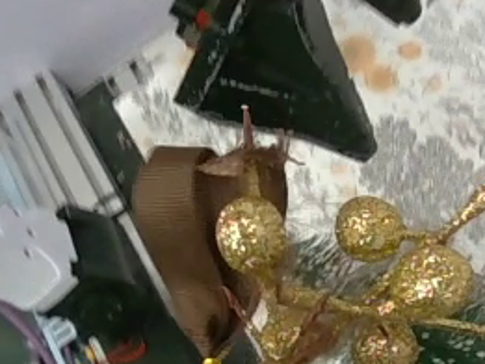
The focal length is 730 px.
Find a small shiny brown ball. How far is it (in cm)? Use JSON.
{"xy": [249, 227], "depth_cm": 14.5}
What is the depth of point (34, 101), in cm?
79.4
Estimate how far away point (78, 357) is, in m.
0.686
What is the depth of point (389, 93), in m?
0.680
